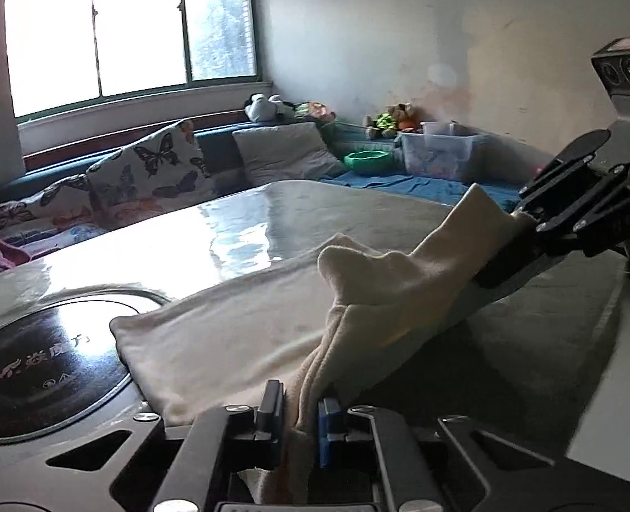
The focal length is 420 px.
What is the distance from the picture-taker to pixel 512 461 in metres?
0.08

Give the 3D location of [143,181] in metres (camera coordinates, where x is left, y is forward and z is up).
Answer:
(0.810, 1.873, 0.364)

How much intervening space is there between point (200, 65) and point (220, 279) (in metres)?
2.97

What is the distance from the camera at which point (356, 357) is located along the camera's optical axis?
162mm

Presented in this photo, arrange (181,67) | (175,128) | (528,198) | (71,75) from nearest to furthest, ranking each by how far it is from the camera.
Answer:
1. (528,198)
2. (175,128)
3. (71,75)
4. (181,67)

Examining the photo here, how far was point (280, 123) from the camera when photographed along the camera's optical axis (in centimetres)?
255.5

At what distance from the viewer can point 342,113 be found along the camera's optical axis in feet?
9.30

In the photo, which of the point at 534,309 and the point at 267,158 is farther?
the point at 267,158

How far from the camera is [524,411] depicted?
0.23m

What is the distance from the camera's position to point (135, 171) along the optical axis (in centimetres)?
184.6

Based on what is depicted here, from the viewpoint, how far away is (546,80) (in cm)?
177.5

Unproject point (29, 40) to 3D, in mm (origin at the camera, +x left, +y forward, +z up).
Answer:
(1804, 1985, 1438)

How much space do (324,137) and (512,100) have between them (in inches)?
48.45

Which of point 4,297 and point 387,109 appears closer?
point 4,297

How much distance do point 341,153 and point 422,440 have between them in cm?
266.8

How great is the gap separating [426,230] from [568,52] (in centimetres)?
183.6

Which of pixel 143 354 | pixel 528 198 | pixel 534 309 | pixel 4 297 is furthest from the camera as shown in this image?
pixel 4 297

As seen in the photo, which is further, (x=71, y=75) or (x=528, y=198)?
(x=71, y=75)

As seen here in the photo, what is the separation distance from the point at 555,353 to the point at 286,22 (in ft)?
10.54

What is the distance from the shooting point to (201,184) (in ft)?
6.78

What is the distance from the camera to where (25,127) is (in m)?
2.04

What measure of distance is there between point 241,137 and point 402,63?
42.45 inches

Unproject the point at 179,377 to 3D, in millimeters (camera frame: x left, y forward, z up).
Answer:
(96, 281, -86)
